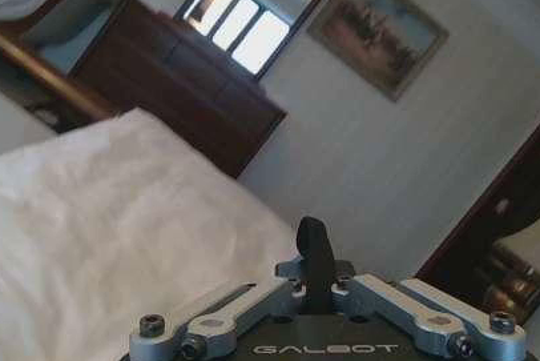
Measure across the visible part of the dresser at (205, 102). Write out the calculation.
True span: about 113.6 cm
Opposite edges: (101, 30), (264, 143)
Apparent span = sqrt((264 - 101)^2 + (143 - 30)^2) = 198 px
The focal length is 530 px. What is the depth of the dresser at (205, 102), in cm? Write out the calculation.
Distance = focal length * true span / apparent span = 530 * 113.6 / 198 = 304.1 cm
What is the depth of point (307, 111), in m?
3.62
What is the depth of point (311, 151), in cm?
366.9
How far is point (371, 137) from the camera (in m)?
3.69
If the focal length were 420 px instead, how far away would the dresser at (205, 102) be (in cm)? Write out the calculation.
Distance = focal length * true span / apparent span = 420 * 113.6 / 198 = 241.0 cm
